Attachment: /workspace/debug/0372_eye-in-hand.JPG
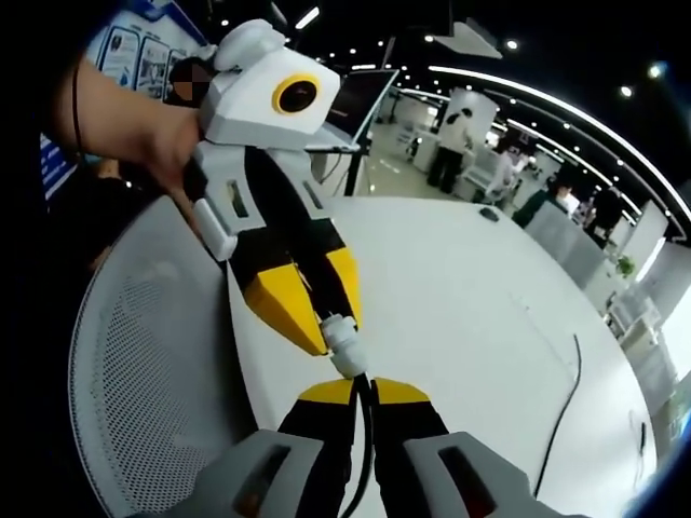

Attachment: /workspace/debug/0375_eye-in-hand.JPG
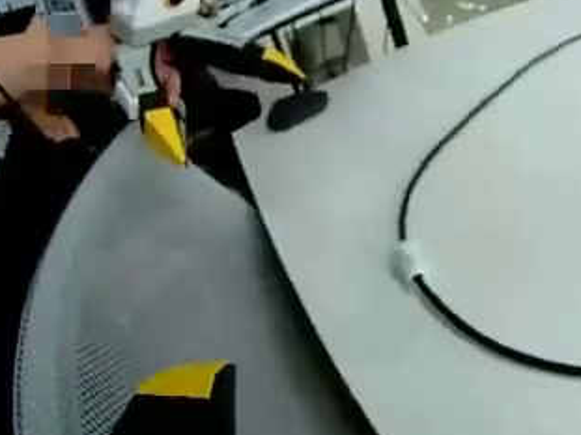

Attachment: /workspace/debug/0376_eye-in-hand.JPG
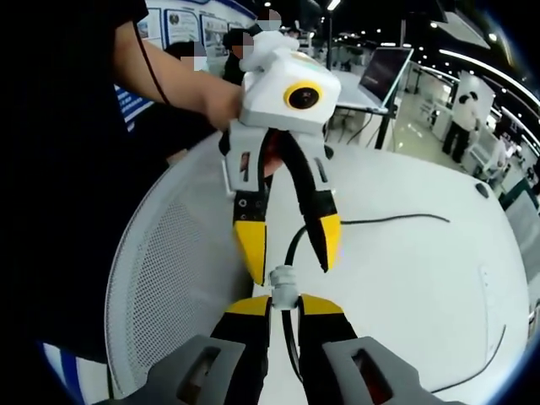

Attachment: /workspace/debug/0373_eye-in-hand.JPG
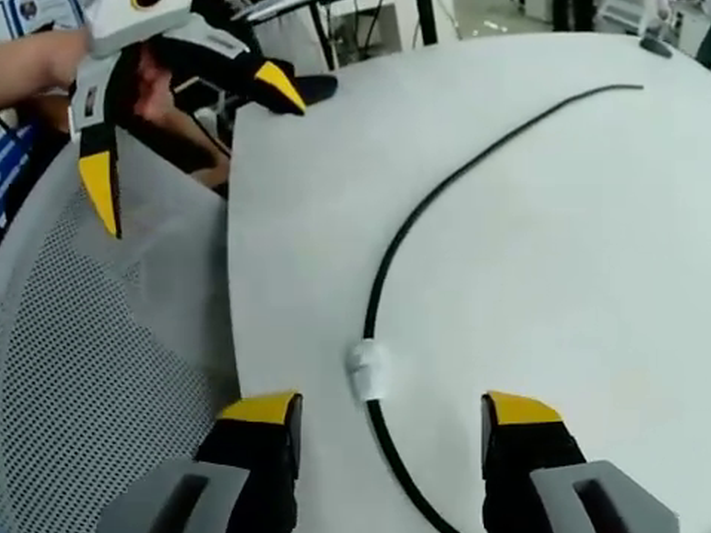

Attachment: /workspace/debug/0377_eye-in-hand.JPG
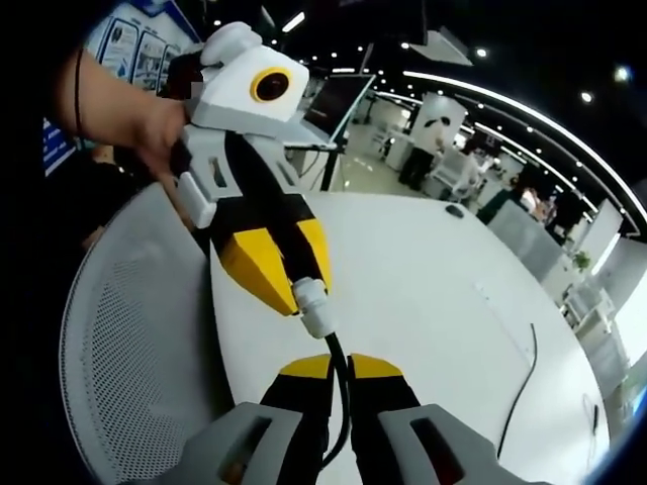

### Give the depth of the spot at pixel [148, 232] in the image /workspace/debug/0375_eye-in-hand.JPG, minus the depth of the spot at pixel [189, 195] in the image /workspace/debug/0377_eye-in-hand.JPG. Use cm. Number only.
21.7

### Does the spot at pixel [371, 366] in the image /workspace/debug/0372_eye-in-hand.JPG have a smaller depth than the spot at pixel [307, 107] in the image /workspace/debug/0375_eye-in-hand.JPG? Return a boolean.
True

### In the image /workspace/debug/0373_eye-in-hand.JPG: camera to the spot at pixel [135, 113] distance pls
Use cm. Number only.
18.2

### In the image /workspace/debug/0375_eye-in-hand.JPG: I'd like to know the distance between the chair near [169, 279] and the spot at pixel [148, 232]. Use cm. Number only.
4.5

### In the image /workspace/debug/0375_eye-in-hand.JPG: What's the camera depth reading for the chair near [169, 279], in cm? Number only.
29.6

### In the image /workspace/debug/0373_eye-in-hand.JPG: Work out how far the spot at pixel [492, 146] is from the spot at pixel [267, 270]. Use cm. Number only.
21.9

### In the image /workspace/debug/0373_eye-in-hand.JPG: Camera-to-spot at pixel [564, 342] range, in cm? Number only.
14.9

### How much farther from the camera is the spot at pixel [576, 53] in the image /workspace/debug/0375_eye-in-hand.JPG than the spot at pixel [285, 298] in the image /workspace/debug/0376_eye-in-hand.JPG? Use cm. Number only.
30.4

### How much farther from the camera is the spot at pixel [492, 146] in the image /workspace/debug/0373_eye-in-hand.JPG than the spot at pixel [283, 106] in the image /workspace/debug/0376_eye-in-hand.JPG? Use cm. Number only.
13.2

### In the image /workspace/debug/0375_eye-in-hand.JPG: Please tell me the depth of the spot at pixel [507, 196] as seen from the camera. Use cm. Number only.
29.0

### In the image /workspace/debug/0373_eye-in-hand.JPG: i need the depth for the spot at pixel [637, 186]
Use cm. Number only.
18.8

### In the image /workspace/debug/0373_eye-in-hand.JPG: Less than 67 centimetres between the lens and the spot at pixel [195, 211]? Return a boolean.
True

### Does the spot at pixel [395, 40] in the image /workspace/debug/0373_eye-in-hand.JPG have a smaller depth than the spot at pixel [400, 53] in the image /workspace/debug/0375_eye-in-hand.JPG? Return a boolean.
False

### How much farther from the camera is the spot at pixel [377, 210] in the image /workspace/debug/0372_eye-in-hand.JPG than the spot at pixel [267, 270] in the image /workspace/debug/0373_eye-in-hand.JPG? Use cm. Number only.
38.1

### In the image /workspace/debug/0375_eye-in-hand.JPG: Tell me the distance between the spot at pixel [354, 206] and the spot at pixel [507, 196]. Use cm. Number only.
13.8

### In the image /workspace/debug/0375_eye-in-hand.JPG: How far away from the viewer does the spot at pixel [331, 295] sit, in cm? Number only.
29.8

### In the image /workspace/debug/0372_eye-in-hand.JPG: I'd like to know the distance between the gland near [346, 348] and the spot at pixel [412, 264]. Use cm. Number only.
39.0

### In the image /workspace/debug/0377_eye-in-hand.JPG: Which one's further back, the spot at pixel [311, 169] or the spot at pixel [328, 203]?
spot at pixel [311, 169]

